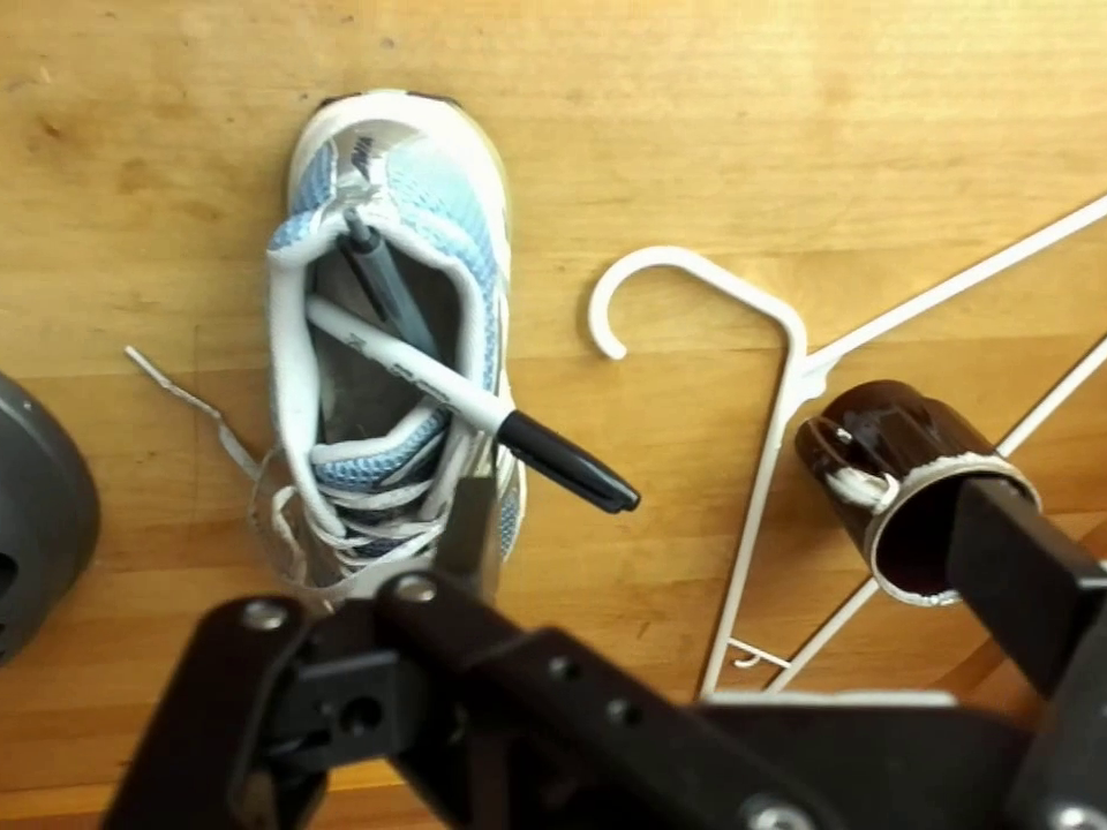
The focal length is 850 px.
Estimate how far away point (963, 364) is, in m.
0.410
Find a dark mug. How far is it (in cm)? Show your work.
Position in the image: (893, 451)
Endpoints: (853, 539), (966, 423)
Span in pixels = sqrt((966 - 853)^2 + (539 - 423)^2) = 162 px
True span: about 6.9 cm
Depth = focal length * true span / span in pixels = 850 * 6.9 / 162 = 36.2 cm
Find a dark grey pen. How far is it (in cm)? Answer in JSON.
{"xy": [364, 249], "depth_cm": 24.6}
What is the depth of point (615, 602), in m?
0.470
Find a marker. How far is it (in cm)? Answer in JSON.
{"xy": [554, 457], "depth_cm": 26.9}
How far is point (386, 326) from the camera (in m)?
0.284
